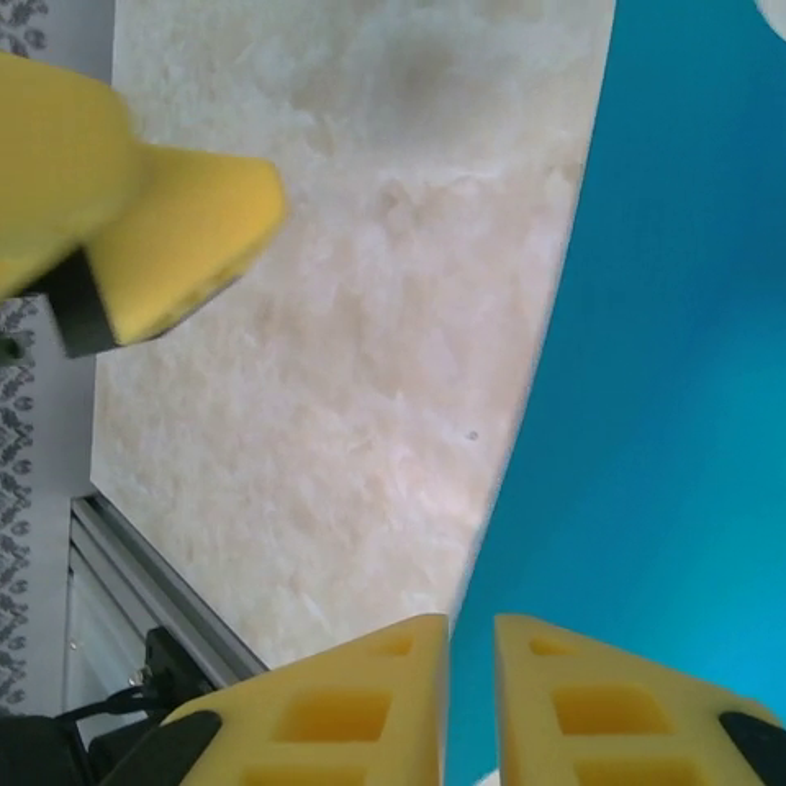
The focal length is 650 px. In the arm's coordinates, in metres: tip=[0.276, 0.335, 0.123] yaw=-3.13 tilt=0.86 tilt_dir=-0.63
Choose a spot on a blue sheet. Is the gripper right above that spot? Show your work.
Blue sheet: at (747, 498)
Where the gripper would land: (754, 532)
Gap right in the picture ≈ -0.002 m
Gap up in the picture ≈ 0.009 m
Picture right, in the arm's axes = (cos(yaw), sin(yaw)) = (cos(-3.13), sin(-3.13)) = (-1.000, -0.012)
Picture up, in the arm's axes = (-sin(yaw), cos(yaw)) = (0.012, -1.000)
Move = gap right × picture right + gap up × picture up = -0.002 × (-1.000, -0.012) + 0.009 × (0.012, -1.000) = (0.002, -0.009) m
Goal = tip + move = (0.276, 0.335) + (0.002, -0.009) = (0.278, 0.326) m
Length of the move = √(0.002² + (-0.009)²) = 0.009 m
Lined up (within 0.02 m)? 0.009 < 0.02, so yes
